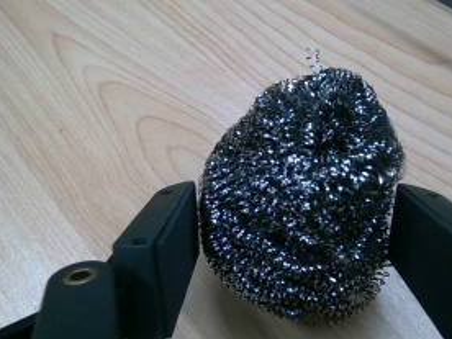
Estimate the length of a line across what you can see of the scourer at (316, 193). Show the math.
True size ≈ 4.4 cm
Opposite edges: (203, 174), (392, 207)
Apparent size = √((392 − 203)² + (207 − 174)²) = 192 px
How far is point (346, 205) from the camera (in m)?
0.073
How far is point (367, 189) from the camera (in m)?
0.074
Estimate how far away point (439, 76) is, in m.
0.162
